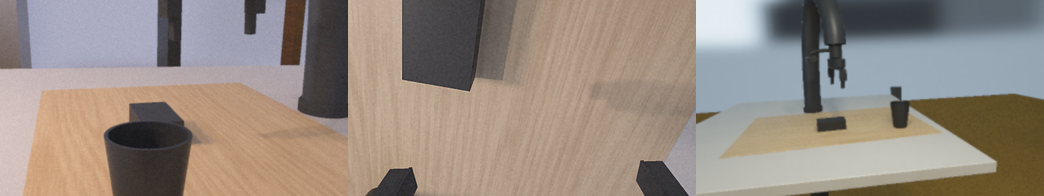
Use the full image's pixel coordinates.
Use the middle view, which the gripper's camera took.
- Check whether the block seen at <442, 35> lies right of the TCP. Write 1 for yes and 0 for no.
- 0
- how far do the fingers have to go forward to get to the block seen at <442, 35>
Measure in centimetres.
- Roughly 10.4 centimetres.
